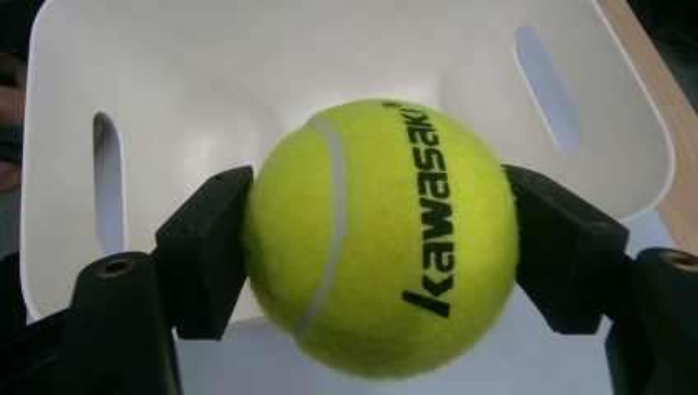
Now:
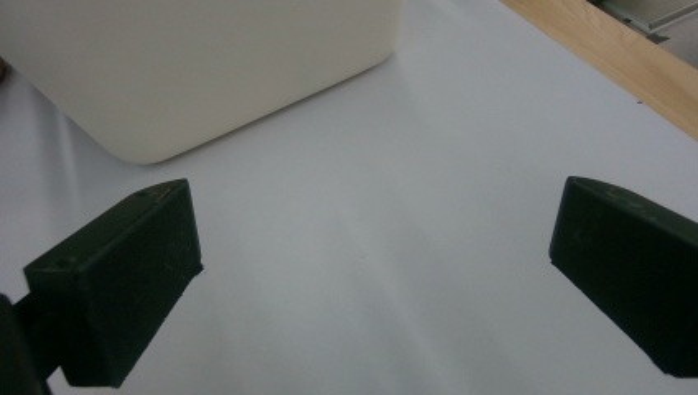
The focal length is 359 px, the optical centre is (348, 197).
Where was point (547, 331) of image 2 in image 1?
out of view
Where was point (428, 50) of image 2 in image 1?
hidden
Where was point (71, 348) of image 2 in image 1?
on the gripper
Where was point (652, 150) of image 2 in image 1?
out of view
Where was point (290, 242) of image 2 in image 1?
out of view
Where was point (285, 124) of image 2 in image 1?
hidden
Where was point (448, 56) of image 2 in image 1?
hidden
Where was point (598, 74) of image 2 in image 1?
out of view
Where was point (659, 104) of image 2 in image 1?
out of view
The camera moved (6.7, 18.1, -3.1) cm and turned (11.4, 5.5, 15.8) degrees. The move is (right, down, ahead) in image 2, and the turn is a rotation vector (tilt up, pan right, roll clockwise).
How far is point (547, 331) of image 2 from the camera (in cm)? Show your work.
Match in image 1: out of view, so can't triangulate
Estimated depth ≈ 19.8 cm
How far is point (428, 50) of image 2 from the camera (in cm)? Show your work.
Match in image 1: hidden, so can't triangulate
Estimated depth ≈ 31.6 cm
